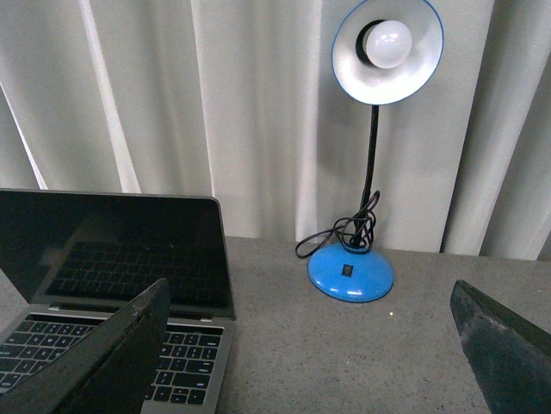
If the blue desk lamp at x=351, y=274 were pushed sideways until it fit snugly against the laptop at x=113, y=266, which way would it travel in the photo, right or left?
left

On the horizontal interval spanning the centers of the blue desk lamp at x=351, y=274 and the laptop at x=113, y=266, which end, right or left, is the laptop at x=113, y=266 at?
left

